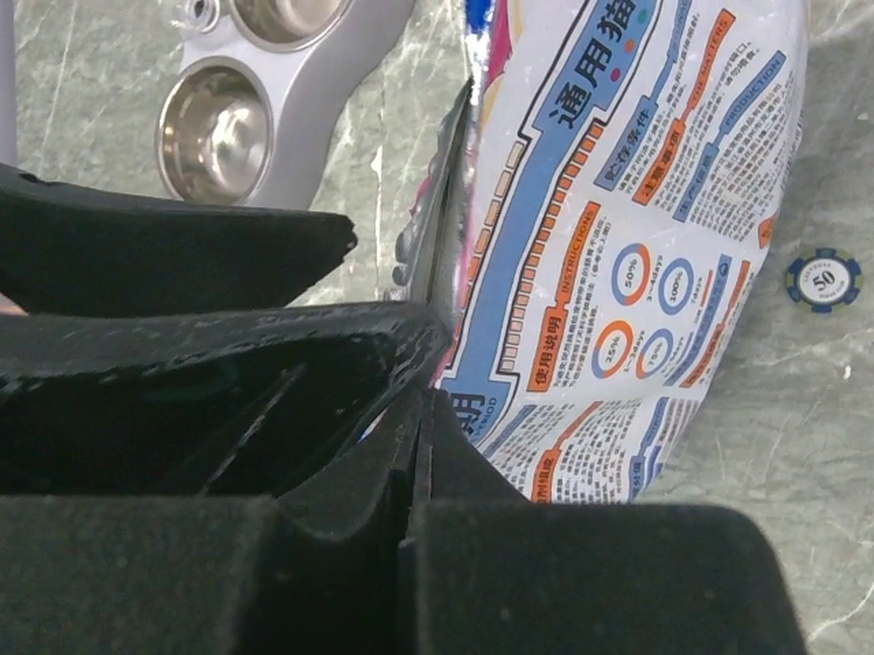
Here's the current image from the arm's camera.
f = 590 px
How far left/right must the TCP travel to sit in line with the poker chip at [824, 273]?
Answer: Right: 237 millimeters
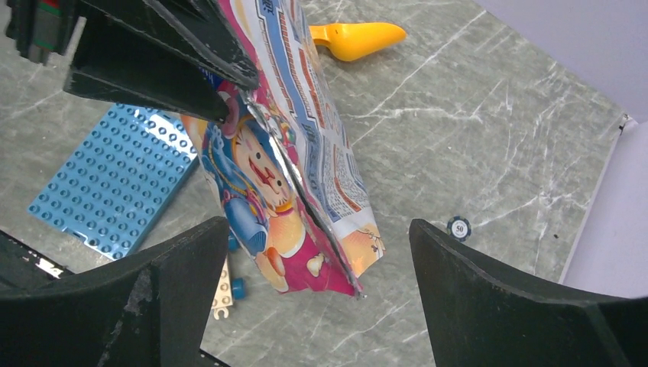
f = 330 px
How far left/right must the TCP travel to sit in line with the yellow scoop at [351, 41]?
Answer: Right: 36 millimeters
